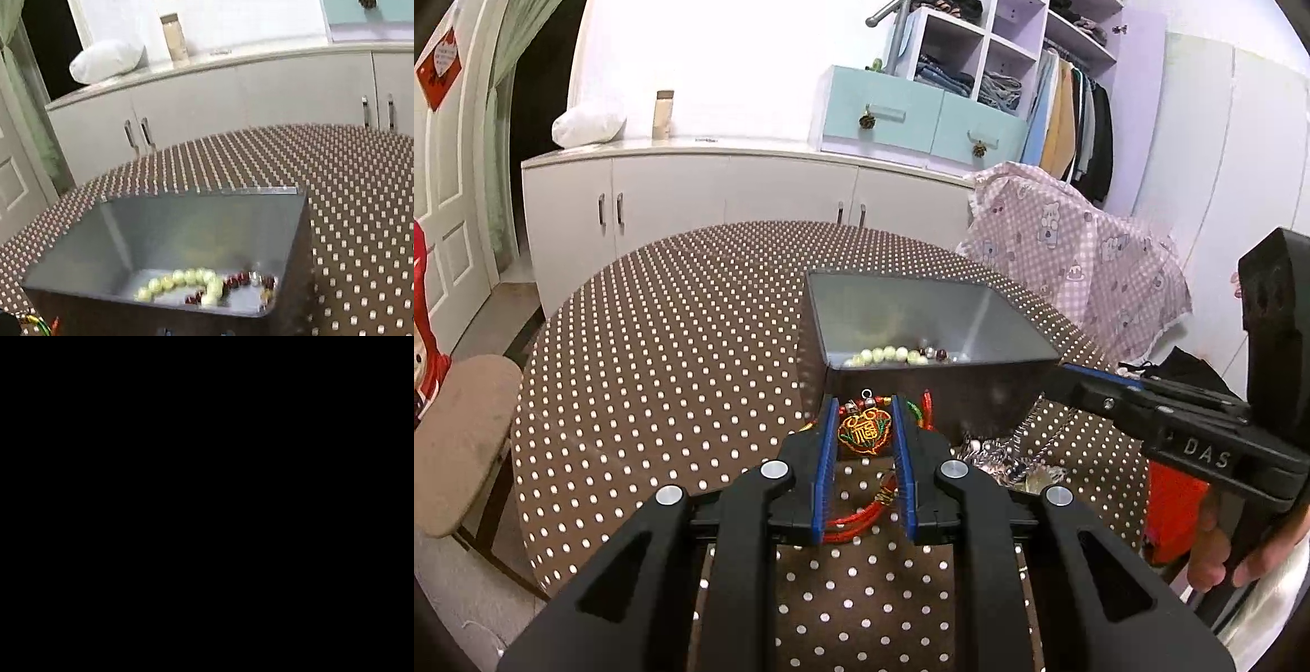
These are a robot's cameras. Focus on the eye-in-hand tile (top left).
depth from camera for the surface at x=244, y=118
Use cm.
104.1

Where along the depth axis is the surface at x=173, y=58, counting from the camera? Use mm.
1398

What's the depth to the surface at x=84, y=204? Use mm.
422

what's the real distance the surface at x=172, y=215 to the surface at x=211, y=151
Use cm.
25.7

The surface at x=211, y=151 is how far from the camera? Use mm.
477

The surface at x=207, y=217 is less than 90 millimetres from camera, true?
no

